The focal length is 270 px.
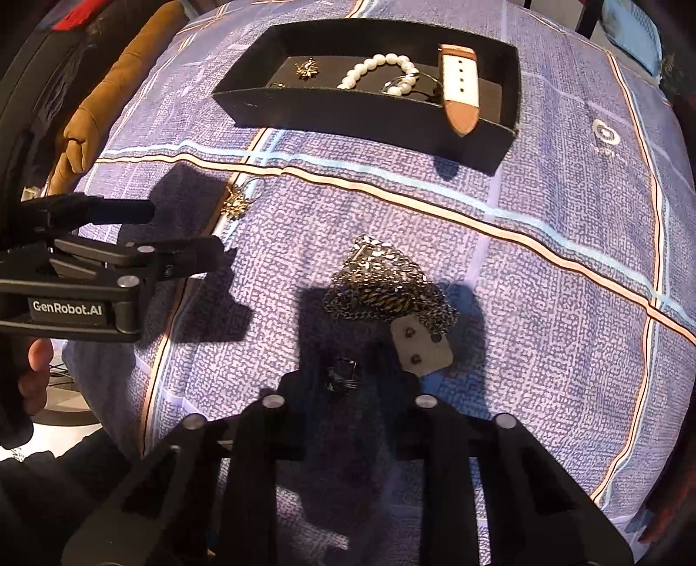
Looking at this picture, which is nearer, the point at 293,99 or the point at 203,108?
the point at 293,99

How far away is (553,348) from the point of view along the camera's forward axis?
0.341 ft

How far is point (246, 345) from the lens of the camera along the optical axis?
134 millimetres

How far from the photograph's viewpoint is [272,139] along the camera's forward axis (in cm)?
16.9

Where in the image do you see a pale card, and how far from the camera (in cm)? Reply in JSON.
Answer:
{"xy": [420, 351], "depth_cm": 11.8}

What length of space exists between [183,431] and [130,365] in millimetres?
145

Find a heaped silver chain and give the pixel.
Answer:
(387, 283)

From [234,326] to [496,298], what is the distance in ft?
0.456

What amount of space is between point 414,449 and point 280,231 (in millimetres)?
126

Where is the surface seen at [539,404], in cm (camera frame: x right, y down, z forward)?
(9.7, 6.2, 9.9)

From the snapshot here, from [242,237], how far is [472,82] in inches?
5.95

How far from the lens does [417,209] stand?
13.7 centimetres

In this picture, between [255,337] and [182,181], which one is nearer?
[255,337]

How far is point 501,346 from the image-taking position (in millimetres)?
112

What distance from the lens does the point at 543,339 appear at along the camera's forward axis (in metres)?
0.106

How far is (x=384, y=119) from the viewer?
12.7 centimetres

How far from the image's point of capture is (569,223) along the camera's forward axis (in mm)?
118

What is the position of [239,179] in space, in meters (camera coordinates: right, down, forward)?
(-0.074, -0.070, 0.164)

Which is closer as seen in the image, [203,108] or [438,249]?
[438,249]
